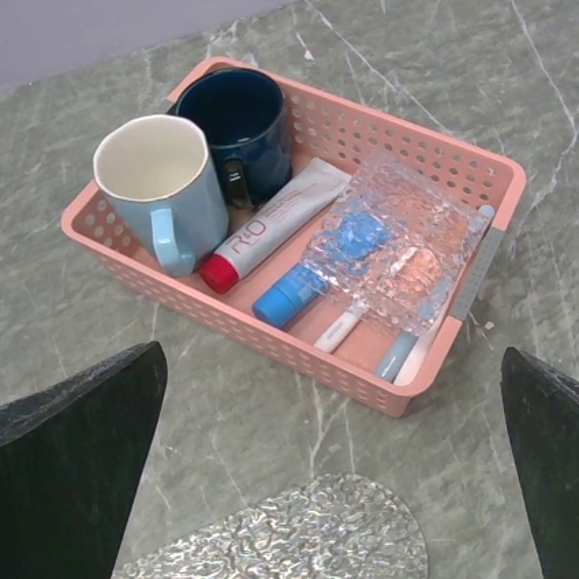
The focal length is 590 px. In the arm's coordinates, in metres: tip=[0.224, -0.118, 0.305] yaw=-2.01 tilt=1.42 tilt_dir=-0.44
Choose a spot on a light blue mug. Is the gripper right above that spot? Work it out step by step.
Light blue mug: pixel (157, 180)
Where the gripper would land: (345, 535)
Offset right in the picture ~ -0.150 m
Offset up in the picture ~ 0.246 m
Picture right, in the arm's axes = (cos(yaw), sin(yaw)) = (cos(-2.01), sin(-2.01)) = (-0.425, -0.905)
Picture up, in the arm's axes = (-sin(yaw), cos(yaw)) = (0.905, -0.425)
Move = offset right * picture right + offset up * picture up = -0.150 * (-0.425, -0.905) + 0.246 * (0.905, -0.425) = (0.286, 0.031) m
Target = tip + move = (0.224, -0.118) + (0.286, 0.031) = (0.510, -0.087) m
Length of the move = sqrt(0.286**2 + 0.031**2) = 0.288 m
Lined up (within 0.02 m)? 0.288 >= 0.02, so no
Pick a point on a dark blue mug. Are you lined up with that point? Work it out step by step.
Dark blue mug: pixel (234, 101)
Where the gripper would land: (345, 535)
Offset right in the picture ~ -0.102 m
Offset up in the picture ~ 0.341 m
Picture right, in the arm's axes = (cos(yaw), sin(yaw)) = (cos(-2.01), sin(-2.01)) = (-0.425, -0.905)
Picture up, in the arm's axes = (-sin(yaw), cos(yaw)) = (0.905, -0.425)
Move = offset right * picture right + offset up * picture up = -0.102 * (-0.425, -0.905) + 0.341 * (0.905, -0.425) = (0.352, -0.053) m
Target = tip + move = (0.224, -0.118) + (0.352, -0.053) = (0.576, -0.171) m
Length of the move = sqrt(0.352**2 + (-0.053)**2) = 0.356 m
Lined up (within 0.02 m)? 0.356 >= 0.02, so no
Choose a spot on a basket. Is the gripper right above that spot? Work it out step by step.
Basket: pixel (342, 130)
Where the gripper would land: (345, 535)
Offset right in the picture ~ -0.008 m
Offset up in the picture ~ 0.318 m
Picture right, in the arm's axes = (cos(yaw), sin(yaw)) = (cos(-2.01), sin(-2.01)) = (-0.425, -0.905)
Picture up, in the arm's axes = (-sin(yaw), cos(yaw)) = (0.905, -0.425)
Move = offset right * picture right + offset up * picture up = -0.008 * (-0.425, -0.905) + 0.318 * (0.905, -0.425) = (0.291, -0.128) m
Target = tip + move = (0.224, -0.118) + (0.291, -0.128) = (0.515, -0.246) m
Length of the move = sqrt(0.291**2 + (-0.128)**2) = 0.318 m
Lined up (within 0.02 m)? 0.318 >= 0.02, so no
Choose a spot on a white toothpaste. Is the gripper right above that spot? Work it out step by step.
White toothpaste: pixel (318, 183)
Where the gripper would land: (345, 535)
Offset right in the picture ~ -0.029 m
Offset up in the picture ~ 0.292 m
Picture right, in the arm's axes = (cos(yaw), sin(yaw)) = (cos(-2.01), sin(-2.01)) = (-0.425, -0.905)
Picture up, in the arm's axes = (-sin(yaw), cos(yaw)) = (0.905, -0.425)
Move = offset right * picture right + offset up * picture up = -0.029 * (-0.425, -0.905) + 0.292 * (0.905, -0.425) = (0.277, -0.098) m
Target = tip + move = (0.224, -0.118) + (0.277, -0.098) = (0.501, -0.216) m
Length of the move = sqrt(0.277**2 + (-0.098)**2) = 0.294 m
Lined up (within 0.02 m)? 0.294 >= 0.02, so no
